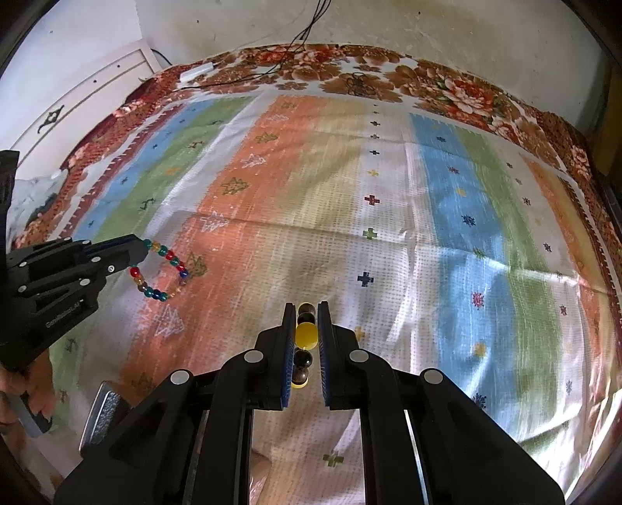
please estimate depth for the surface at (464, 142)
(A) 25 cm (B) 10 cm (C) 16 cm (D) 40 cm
(D) 40 cm
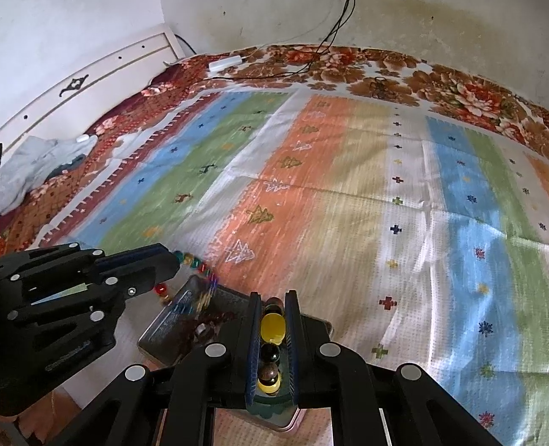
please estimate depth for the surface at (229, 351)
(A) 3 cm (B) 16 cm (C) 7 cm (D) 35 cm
(C) 7 cm
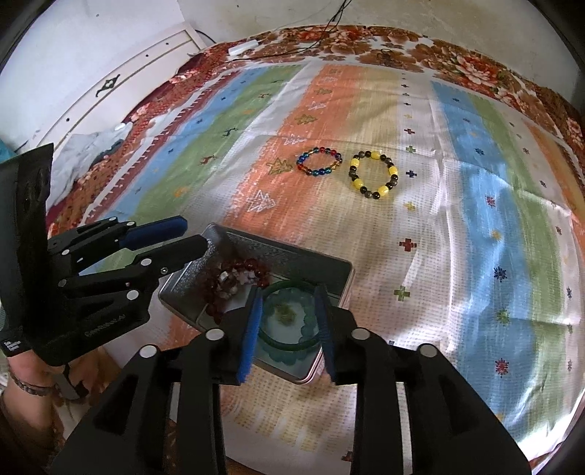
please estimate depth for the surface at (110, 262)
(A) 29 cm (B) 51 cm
(A) 29 cm
